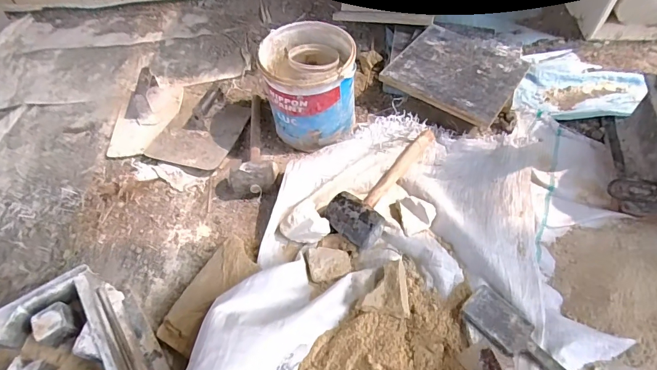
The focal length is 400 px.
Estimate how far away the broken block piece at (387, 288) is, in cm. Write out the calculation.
Opposite edges: (399, 259), (399, 318)
Actual size ≈ 9.6 cm
Size in pixels = 318 - 259 = 59 px
Distance from the camera = focal length · actual size / size in pixels = 400 · 9.6 / 59 = 65.1 cm
